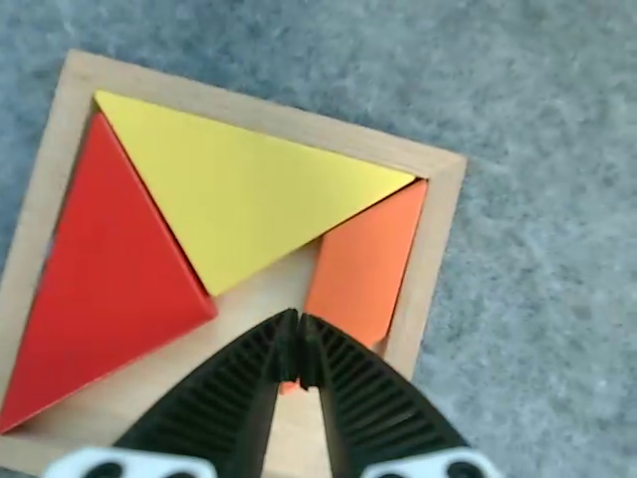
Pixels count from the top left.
measured depth of the point at (12, 54) ... 137 mm
measured depth of the point at (310, 215) ... 129 mm
measured depth of the point at (187, 230) ... 127 mm
measured depth of the point at (416, 155) ... 133 mm
measured depth of the point at (114, 171) ... 127 mm
measured depth of the point at (615, 206) ... 144 mm
